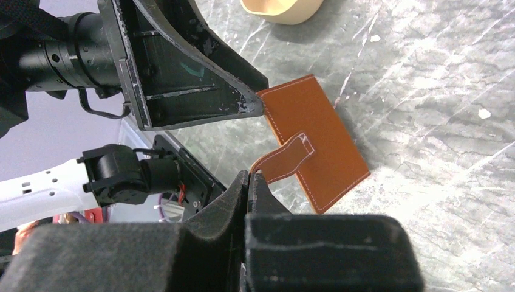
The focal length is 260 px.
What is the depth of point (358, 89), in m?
0.265
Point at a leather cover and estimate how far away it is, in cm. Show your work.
Location: (319, 155)
Edges: (264, 90), (332, 205)
Apparent span = sqrt((332 - 264)^2 + (205 - 90)^2) = 134 px
True span ≈ 10.8 cm
Distance = focal length * true span / apparent span = 260 * 10.8 / 134 = 21.0 cm
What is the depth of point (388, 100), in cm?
24.6
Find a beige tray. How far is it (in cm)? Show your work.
Location: (290, 12)
Edges: (248, 12), (314, 12)
Apparent span = 314 - 248 = 66 px
True span ≈ 7.6 cm
Distance = focal length * true span / apparent span = 260 * 7.6 / 66 = 29.9 cm
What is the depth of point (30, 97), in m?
0.525
